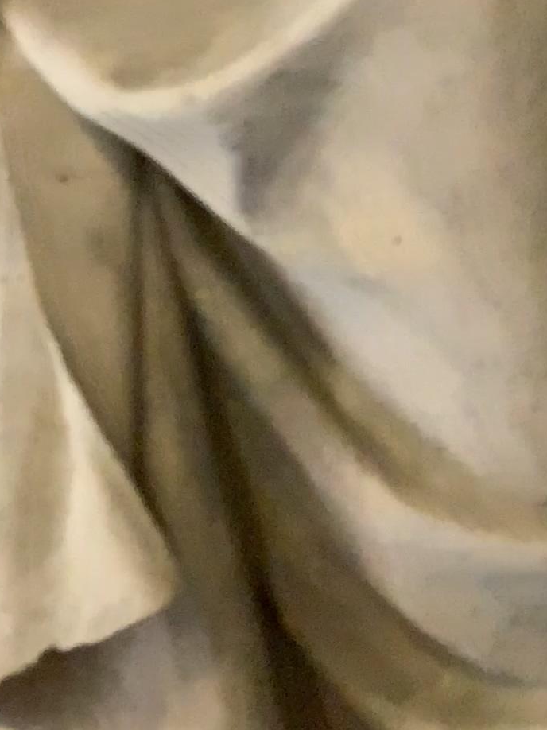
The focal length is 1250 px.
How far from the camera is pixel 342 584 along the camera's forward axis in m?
1.31

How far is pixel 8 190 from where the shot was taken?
122 centimetres

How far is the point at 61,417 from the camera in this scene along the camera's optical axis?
1.18m

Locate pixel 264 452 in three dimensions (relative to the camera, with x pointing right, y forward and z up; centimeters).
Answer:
(-1, 128, -9)

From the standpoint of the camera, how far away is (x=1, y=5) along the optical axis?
132cm

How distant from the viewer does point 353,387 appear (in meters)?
1.20

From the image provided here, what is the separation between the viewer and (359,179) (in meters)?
1.05

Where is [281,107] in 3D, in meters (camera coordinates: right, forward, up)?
(0.01, 1.03, 0.21)

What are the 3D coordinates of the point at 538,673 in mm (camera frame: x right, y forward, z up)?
(254, 1225, -297)

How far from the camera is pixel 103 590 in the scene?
1.12 meters

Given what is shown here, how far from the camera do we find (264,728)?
1227mm

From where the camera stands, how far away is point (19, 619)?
1.18 metres

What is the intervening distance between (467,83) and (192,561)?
0.51 metres
